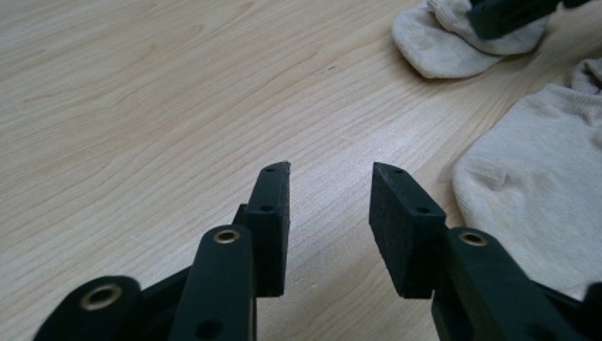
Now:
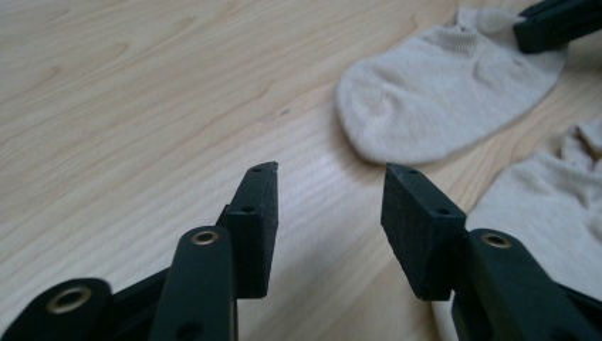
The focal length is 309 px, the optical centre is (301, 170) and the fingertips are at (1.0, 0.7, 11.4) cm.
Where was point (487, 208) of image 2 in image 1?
[502, 127]
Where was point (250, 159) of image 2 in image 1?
[307, 101]
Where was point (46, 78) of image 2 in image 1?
[146, 53]
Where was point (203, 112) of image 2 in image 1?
[267, 71]
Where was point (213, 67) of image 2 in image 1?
[272, 38]
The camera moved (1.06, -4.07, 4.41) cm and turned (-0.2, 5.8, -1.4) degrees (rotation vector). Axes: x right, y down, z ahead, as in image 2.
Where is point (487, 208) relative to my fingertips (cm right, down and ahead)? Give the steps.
Same point in image 1: (502, 127)
Lens distortion: small
With the camera's turn undone = (502, 127) rotated by (0.2, -5.8, 1.4) degrees = (461, 133)
Shift in y = 133 - 208 = -75 px
Pixels from centre = 133 - 170 = -37 px
Depth = (focal length * move down - pixels from centre * move ahead) / shift = (309 * (-4.07) - (-37) * 4.41) / (-75) = (-1257.63 - (-163.17)) / (-75) = -1094.46 / (-75) = 14.6 cm
Right of the camera = (x - centre x) * depth / focal length = (487 - 301) * 14.6 / 309 = 8.8 cm
Down from the camera = (y - centre y) * depth / focal length = (208 - 170) * 14.6 / 309 = 1.8 cm
From the fingertips = (right, down, depth) - fingertips = (8.8, 1.8, 14.6) - (1.0, 0.7, 11.4) = (7.8, 1.1, 3.2) cm
Between the fingers? no
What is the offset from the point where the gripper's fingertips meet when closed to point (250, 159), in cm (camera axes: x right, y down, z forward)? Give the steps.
Same point in image 1: (307, 101)
Lens distortion: small
With the camera's turn undone = (307, 101) rotated by (0.2, -5.8, 1.4) degrees = (277, 99)
Shift in y = 99 - 159 = -60 px
Pixels from centre = 99 - 170 = -71 px
Depth = (focal length * move down - pixels from centre * move ahead) / shift = (309 * (-4.07) - (-71) * 4.41) / (-60) = (-1257.63 - (-313.11)) / (-60) = -944.52 / (-60) = 15.7 cm
Right of the camera = (x - centre x) * depth / focal length = (250 - 301) * 15.7 / 309 = -2.6 cm
Down from the camera = (y - centre y) * depth / focal length = (159 - 170) * 15.7 / 309 = -0.6 cm
From the fingertips = (right, down, depth) - fingertips = (-2.6, -0.6, 15.7) - (1.0, 0.7, 11.4) = (-3.6, -1.3, 4.3) cm
Between the fingers? no
